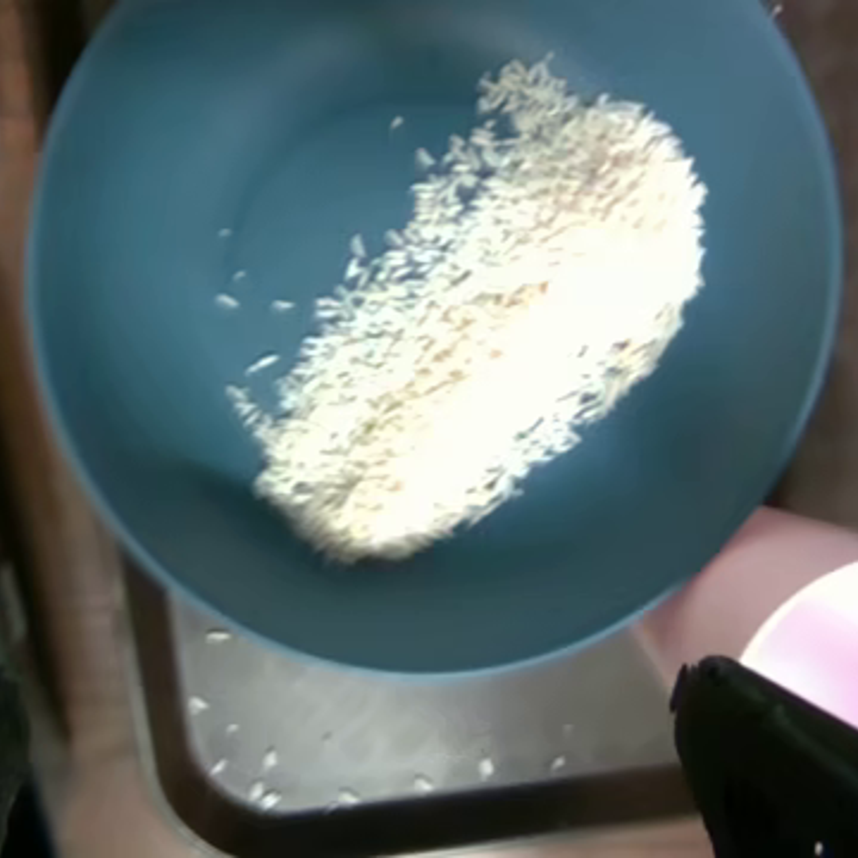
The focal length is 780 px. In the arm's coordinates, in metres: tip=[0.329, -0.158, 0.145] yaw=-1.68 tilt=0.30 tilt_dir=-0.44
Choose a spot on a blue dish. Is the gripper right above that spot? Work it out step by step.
Blue dish: pixel (234, 96)
Going straight down, the gripper lands at: (292, 459)
Offset right in the image ≈ -0.016 m
Offset up in the image ≈ 0.101 m
Image right, in the arm's axes = (cos(yaw), sin(yaw)) = (cos(-1.68), sin(-1.68)) = (-0.109, -0.994)
Image up, in the arm's axes = (-sin(yaw), cos(yaw)) = (0.994, -0.109)
Move = offset right × image right + offset up × image up = -0.016 × (-0.109, -0.994) + 0.101 × (0.994, -0.109) = (0.102, 0.005) m
New position = tip + move = (0.329, -0.158) + (0.102, 0.005) = (0.431, -0.153) m
Length of the move = √(0.102² + 0.005²) = 0.102 m
Lined up (within 0.02 m)? 0.102 ≥ 0.02, so no
